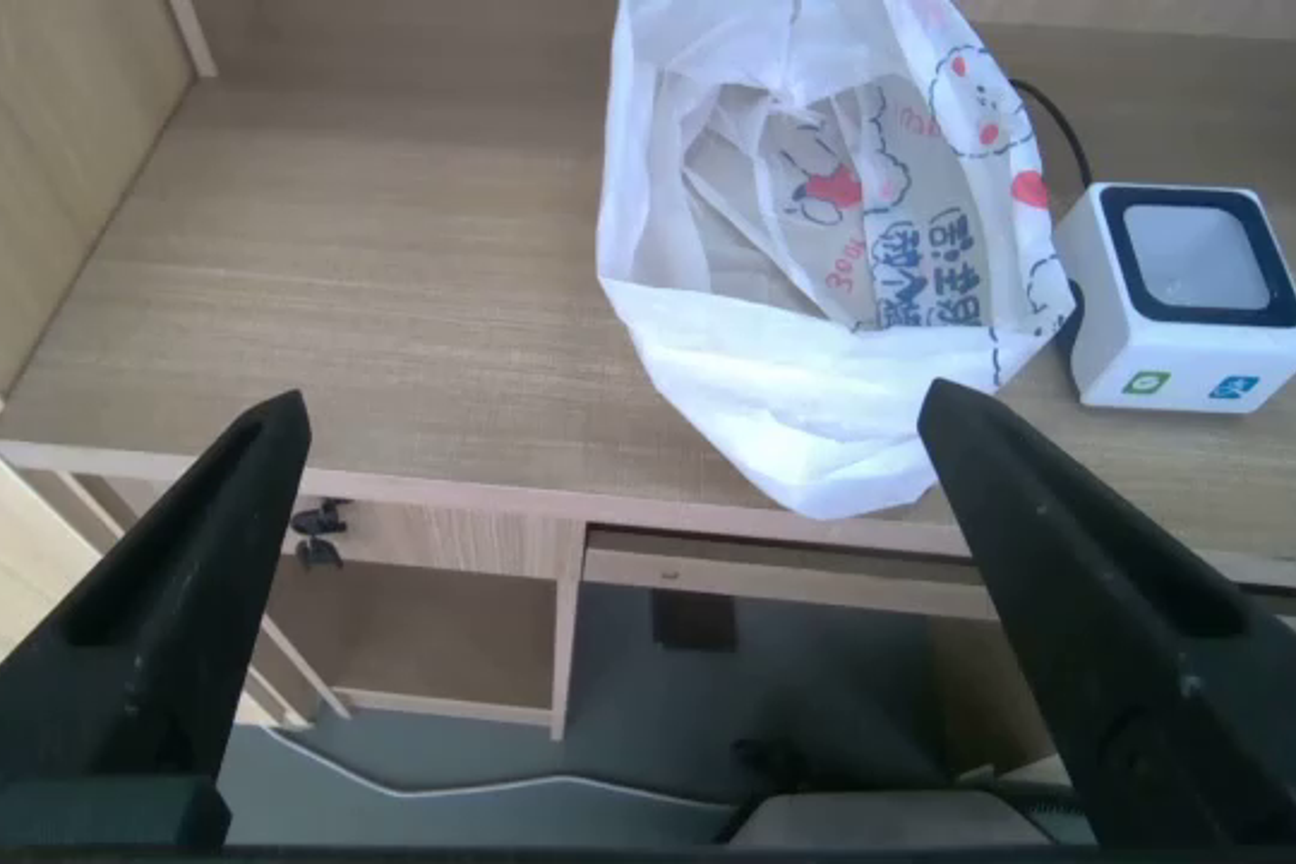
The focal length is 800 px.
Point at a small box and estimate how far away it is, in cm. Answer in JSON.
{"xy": [1186, 339], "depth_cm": 39.7}
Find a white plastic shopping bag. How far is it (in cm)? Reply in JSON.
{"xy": [829, 265], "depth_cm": 49.2}
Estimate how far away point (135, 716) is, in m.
0.08
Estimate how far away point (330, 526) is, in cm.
45.5
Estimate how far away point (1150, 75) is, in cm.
62.2
